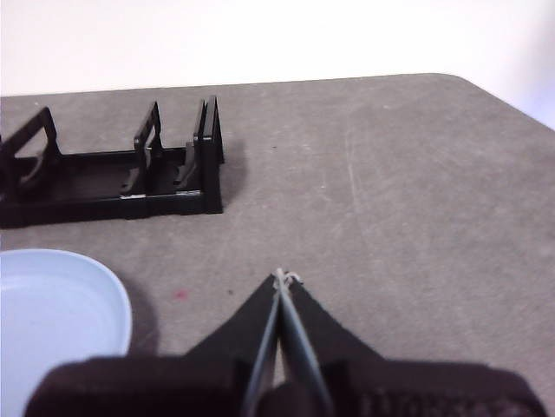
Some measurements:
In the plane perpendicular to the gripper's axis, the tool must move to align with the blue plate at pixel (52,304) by 166 millimeters left and 94 millimeters down.
